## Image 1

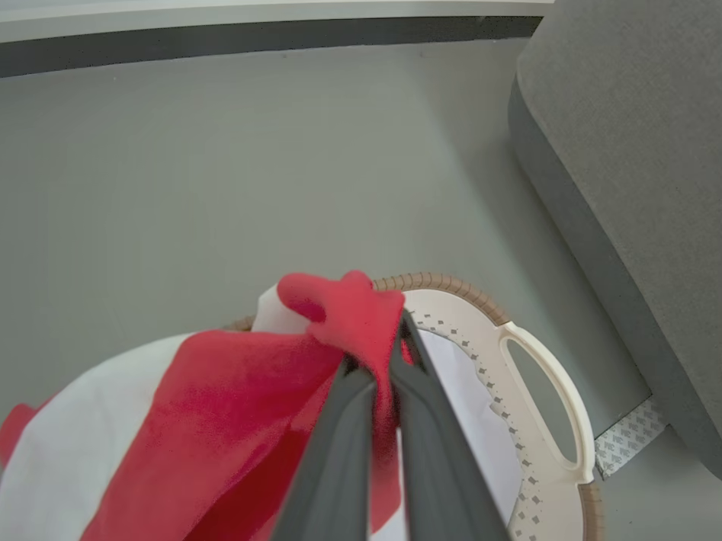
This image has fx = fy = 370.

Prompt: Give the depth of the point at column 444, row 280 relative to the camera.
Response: About 10.3 in

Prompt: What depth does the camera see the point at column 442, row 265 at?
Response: About 17.5 in

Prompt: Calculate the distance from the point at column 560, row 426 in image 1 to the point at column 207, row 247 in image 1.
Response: About 17.1 in

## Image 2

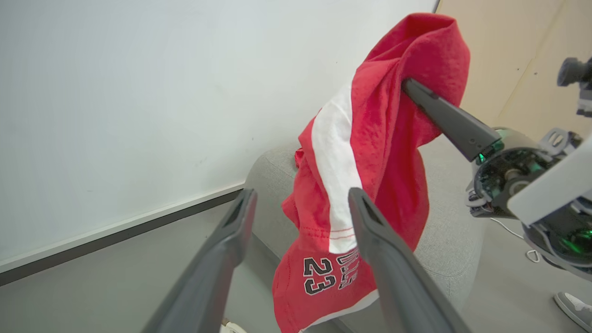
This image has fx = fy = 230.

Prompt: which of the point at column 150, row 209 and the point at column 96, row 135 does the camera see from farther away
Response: The point at column 150, row 209

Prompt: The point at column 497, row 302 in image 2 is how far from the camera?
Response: About 29.6 in

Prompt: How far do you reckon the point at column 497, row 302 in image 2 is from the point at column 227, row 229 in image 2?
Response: About 43.5 in

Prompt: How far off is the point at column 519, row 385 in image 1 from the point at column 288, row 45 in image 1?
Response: About 20.4 in

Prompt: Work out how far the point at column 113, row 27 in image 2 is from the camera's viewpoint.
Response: About 18.1 in

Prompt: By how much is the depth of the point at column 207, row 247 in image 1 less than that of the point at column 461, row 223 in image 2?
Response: 3.5 in

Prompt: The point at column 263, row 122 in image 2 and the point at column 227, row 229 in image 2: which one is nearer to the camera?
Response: The point at column 227, row 229 in image 2

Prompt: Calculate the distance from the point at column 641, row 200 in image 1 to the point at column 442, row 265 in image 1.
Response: About 8.2 in

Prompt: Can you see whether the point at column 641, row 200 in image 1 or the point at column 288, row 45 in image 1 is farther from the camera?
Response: The point at column 288, row 45 in image 1

